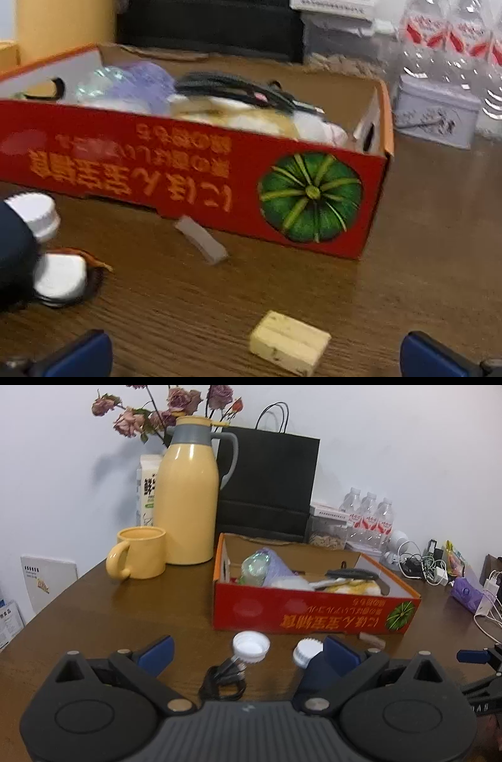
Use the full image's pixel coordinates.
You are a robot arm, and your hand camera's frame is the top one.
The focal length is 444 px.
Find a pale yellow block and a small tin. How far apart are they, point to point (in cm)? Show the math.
Pale yellow block: pixel (289, 342), depth: about 18.7 cm
Small tin: pixel (435, 110), depth: about 49.2 cm
Gap across the image: about 27.9 cm
Depth gap = 49.2 - 18.7 = 30.5 cm
Total distance = sqrt(gap across the image^2 + depth gap^2) = sqrt(27.9^2 + 30.5^2) = 41.3 cm
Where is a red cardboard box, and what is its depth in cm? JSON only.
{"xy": [161, 169], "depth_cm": 26.7}
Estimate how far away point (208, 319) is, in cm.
21.1
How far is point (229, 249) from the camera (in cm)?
26.2
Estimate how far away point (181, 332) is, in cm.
20.2
